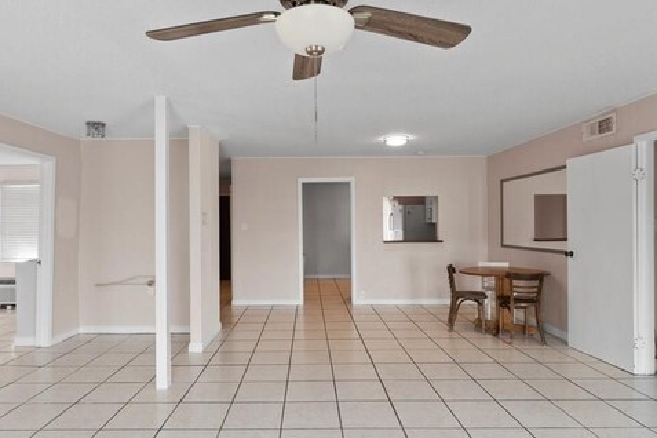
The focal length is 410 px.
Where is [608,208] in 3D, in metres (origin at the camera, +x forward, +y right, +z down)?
(3.74, 2.49, -0.09)

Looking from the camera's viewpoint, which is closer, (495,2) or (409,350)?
(495,2)

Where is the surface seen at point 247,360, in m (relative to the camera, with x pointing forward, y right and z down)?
(3.90, -0.78, 1.34)

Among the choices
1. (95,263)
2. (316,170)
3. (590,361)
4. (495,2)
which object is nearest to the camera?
(495,2)

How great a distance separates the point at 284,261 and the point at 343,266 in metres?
3.48

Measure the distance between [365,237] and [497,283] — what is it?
7.22 ft

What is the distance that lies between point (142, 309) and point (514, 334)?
4398 millimetres

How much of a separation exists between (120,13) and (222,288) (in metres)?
7.26

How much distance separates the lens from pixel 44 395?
309cm

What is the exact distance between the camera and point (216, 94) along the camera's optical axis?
3177 millimetres

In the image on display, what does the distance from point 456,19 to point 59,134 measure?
14.3 feet

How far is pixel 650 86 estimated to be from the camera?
3152mm

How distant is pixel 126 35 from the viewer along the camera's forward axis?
2.11 m

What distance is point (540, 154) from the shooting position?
497 cm

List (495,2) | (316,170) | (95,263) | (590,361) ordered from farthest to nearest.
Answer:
(316,170)
(95,263)
(590,361)
(495,2)

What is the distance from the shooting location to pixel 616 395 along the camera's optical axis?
3.12 metres

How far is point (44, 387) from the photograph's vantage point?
3.25 m

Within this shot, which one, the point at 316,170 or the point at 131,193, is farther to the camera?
the point at 316,170

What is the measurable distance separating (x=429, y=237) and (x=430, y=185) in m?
0.84

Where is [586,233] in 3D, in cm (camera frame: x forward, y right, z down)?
(401, 246, 14)

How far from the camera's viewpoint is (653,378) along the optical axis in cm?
349

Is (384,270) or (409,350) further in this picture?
(384,270)

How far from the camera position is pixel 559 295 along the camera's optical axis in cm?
464
